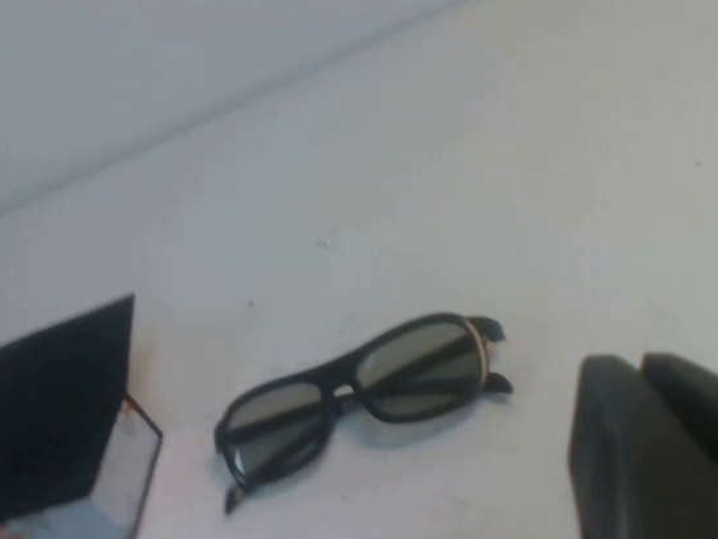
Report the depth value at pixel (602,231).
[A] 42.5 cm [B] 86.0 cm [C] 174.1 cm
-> [A]
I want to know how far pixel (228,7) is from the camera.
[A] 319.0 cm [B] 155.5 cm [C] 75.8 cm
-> [C]
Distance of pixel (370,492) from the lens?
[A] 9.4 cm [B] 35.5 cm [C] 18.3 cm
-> [B]
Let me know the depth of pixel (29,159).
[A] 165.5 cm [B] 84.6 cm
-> [B]
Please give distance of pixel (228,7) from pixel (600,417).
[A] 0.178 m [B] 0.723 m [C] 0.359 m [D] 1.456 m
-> [B]
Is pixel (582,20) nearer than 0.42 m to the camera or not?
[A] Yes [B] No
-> [B]
